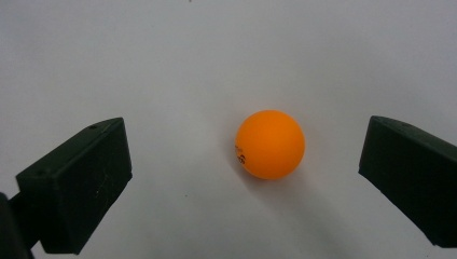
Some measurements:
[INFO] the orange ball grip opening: 3.8 cm
